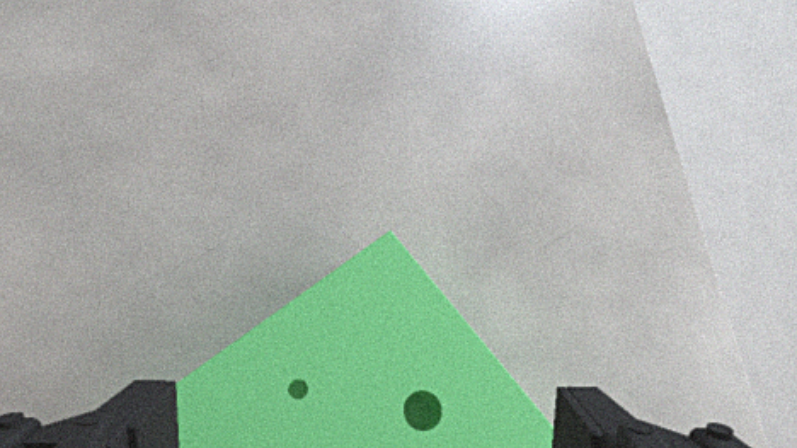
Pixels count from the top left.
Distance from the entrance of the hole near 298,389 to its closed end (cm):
0.4
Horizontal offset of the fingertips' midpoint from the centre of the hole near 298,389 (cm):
2.0
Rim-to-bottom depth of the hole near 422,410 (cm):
1.3
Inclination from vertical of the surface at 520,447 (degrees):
90
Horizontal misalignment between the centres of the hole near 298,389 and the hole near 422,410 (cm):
4.2
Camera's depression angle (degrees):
65
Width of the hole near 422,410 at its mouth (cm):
1.3
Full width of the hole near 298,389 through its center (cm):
0.7
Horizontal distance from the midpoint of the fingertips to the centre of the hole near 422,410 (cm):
2.8
